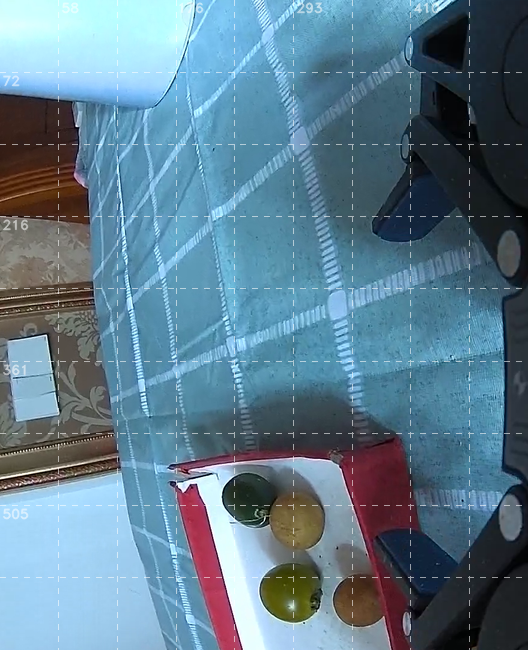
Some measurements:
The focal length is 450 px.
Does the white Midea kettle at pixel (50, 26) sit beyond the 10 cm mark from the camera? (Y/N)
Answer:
Y
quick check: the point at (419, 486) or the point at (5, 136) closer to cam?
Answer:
the point at (419, 486)
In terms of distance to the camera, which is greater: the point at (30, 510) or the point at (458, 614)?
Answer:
the point at (30, 510)
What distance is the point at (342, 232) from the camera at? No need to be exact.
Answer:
around 20 cm
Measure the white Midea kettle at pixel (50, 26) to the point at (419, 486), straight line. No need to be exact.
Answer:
around 41 cm
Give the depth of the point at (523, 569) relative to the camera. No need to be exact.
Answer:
around 5 cm
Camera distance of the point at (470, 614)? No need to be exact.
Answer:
around 6 cm
